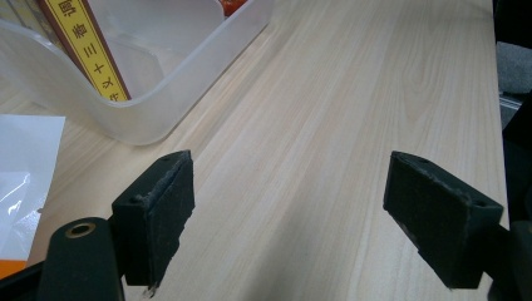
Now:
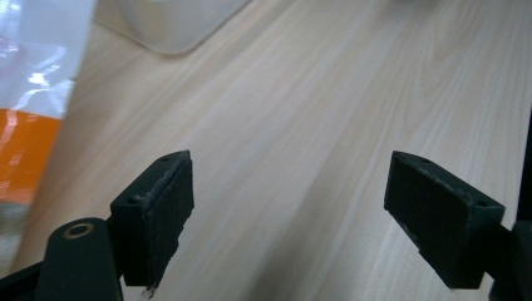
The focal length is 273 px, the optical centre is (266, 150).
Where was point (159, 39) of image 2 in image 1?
[131, 134]
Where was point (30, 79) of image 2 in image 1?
out of view
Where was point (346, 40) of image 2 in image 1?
[320, 107]
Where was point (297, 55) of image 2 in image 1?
[274, 129]
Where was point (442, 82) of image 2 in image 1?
[417, 141]
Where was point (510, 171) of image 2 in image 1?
hidden
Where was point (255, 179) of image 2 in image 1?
[244, 278]
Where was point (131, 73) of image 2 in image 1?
[103, 167]
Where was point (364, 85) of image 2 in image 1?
[343, 154]
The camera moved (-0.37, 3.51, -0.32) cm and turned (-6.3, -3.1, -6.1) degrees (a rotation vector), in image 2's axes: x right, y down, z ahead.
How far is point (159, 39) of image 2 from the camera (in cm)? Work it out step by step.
Match in image 1: (131, 134)
Lens distortion: small
Corrected for the turn = (131, 134) rotated by (6.3, 3.1, 6.1) degrees = (151, 91)
Disparity in y = 91 - 39 = 52 px
Pixels from centre = 91 - 150 = -59 px
Depth = (focal length * move down - pixels from centre * move ahead) / disparity = (273 * 3.51 - (-59) * (-0.32)) / 52 = (958.23 - 18.88) / 52 = 939.35 / 52 = 18.1 cm
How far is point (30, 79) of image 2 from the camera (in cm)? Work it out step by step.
Match in image 1: out of view, so can't triangulate
Estimated depth: about 11.9 cm
